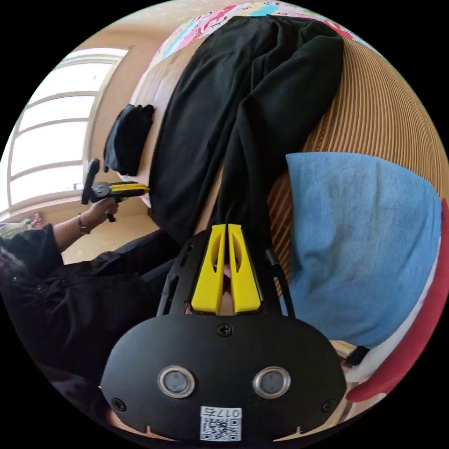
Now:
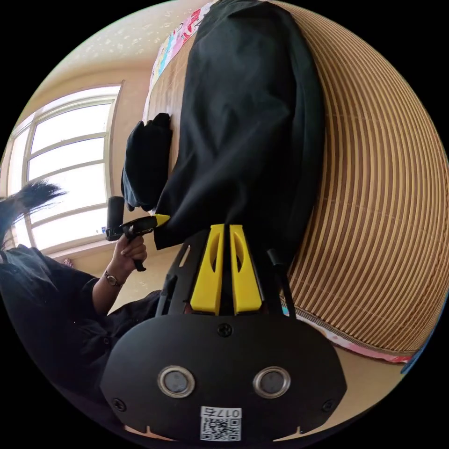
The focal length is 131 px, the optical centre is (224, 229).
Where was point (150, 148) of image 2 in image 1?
[134, 130]
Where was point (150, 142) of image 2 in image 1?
[135, 126]
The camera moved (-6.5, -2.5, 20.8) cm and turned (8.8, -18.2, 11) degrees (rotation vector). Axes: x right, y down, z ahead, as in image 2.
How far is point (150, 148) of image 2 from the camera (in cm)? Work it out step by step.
Same point in image 1: (134, 130)
Lens distortion: too large to triangulate
Depth by eye ≈ 30.8 cm
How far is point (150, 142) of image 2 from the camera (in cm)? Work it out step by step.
Same point in image 1: (135, 126)
Lens distortion: too large to triangulate
Depth by eye ≈ 30.1 cm
